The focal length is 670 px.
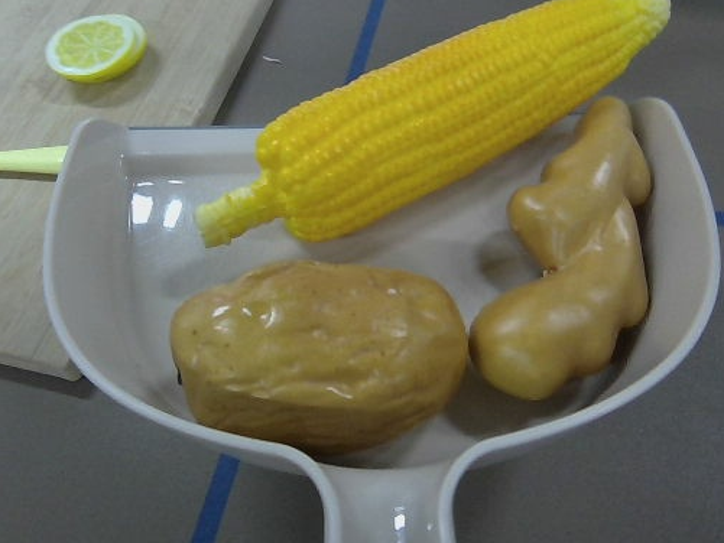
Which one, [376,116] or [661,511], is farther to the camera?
[661,511]

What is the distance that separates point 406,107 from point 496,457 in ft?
0.38

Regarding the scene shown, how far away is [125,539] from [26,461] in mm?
66

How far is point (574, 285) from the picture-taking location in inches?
7.66

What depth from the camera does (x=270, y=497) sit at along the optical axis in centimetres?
29.6

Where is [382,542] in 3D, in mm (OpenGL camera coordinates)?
(4, -56, -137)

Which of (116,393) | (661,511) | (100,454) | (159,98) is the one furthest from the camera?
(159,98)

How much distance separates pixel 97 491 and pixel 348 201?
190 millimetres

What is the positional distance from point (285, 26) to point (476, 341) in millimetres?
355

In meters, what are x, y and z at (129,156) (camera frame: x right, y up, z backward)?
(-0.083, 0.041, -0.239)

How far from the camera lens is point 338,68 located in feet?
1.48

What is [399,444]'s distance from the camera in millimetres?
195

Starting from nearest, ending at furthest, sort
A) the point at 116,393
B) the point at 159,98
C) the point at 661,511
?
the point at 116,393 → the point at 661,511 → the point at 159,98

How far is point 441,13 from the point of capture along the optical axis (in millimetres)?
475

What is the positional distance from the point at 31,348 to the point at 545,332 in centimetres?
25.9

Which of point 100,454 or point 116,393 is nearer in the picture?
point 116,393

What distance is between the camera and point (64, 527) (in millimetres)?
294

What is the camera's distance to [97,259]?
21.4 cm

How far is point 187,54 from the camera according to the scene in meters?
0.44

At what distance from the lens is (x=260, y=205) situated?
0.22 metres

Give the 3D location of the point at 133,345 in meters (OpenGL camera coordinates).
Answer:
(-0.072, -0.024, -0.211)

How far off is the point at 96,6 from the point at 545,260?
1.331 ft
